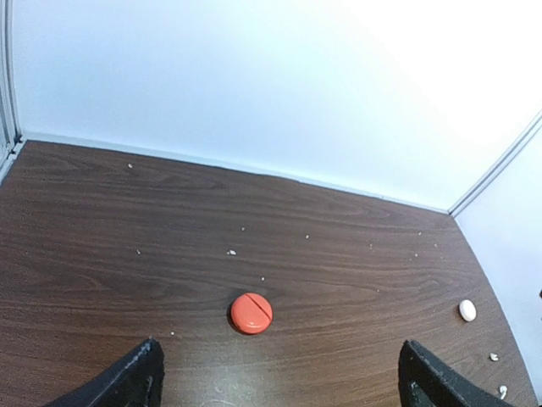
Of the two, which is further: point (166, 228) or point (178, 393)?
point (166, 228)

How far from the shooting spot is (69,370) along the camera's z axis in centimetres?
20.3

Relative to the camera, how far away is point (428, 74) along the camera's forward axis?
0.449m

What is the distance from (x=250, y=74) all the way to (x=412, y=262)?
476 millimetres

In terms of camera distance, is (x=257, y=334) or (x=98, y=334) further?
(x=257, y=334)

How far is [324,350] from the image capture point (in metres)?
0.343

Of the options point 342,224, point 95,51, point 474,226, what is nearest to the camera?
point 95,51

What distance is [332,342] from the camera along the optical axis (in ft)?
1.168

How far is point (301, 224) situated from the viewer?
0.484 m

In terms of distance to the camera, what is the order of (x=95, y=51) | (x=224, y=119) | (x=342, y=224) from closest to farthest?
(x=95, y=51) < (x=224, y=119) < (x=342, y=224)

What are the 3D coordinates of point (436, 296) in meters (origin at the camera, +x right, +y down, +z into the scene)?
(0.327, 0.174, 0.512)

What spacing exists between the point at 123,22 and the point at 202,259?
1.141ft

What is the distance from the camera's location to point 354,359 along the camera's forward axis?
350mm

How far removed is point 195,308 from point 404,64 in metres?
0.509

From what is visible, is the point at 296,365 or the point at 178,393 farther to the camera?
the point at 296,365

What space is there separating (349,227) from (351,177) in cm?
14.2

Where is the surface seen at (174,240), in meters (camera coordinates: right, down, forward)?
(-0.138, 0.037, 0.362)

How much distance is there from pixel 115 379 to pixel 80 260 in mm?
294

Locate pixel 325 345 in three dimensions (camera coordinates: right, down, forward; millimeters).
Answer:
(63, 177, 349)

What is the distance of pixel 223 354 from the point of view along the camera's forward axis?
11.44 inches

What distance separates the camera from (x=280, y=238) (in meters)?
0.443

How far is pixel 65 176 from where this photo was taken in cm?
34.2

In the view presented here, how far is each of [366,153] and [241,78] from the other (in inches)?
12.08
